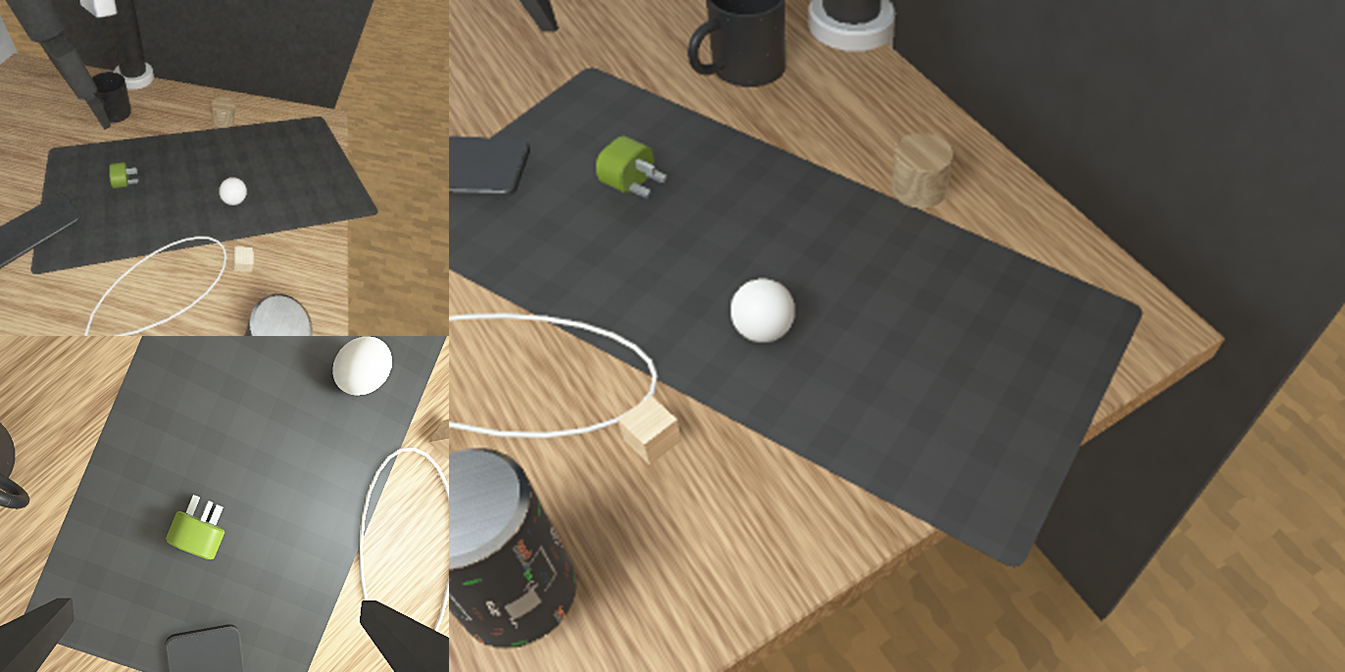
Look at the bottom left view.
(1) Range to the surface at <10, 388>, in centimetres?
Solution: Around 26.3 cm.
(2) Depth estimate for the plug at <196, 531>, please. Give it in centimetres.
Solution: 25.7 cm or so.
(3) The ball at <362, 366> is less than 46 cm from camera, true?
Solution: yes
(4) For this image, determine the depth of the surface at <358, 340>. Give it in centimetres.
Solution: About 26.8 cm from the camera.
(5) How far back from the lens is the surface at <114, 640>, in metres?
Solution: 0.285 m from the camera.
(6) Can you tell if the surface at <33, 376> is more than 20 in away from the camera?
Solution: no
